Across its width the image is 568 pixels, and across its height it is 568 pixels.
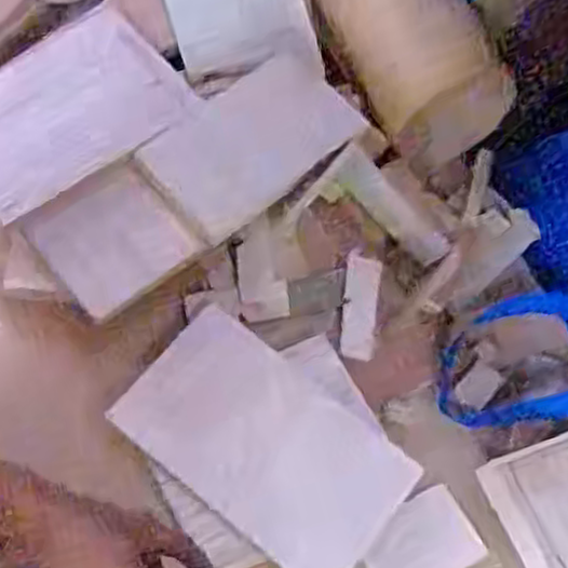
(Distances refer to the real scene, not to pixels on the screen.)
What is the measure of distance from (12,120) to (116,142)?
3.62 inches

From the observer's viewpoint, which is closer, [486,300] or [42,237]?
[42,237]

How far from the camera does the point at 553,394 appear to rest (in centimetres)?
68.1

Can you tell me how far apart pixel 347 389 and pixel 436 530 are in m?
0.134

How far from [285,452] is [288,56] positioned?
343 mm

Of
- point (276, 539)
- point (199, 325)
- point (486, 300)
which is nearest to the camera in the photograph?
point (276, 539)

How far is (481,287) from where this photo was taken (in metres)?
0.728

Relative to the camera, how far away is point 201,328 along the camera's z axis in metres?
0.658

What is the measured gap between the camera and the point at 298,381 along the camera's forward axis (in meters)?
0.668

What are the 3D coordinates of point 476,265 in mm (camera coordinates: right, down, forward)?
(166, -14, 729)

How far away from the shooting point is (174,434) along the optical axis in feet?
2.032

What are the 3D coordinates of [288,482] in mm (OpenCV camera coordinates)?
(4, 160, 626)

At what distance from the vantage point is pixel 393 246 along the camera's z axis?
0.747 meters

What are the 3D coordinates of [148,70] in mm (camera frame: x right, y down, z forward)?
(-120, -185, 699)

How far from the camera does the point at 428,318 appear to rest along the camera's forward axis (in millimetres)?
708

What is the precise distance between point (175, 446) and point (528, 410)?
29.5 cm

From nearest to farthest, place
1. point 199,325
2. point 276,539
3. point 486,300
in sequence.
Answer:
point 276,539
point 199,325
point 486,300

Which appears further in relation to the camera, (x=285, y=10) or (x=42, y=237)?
(x=285, y=10)

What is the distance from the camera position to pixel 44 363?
633 millimetres

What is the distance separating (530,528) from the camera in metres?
0.611

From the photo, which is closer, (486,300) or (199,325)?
(199,325)

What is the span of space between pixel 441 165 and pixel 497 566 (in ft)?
1.205

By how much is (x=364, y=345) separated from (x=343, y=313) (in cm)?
3.2
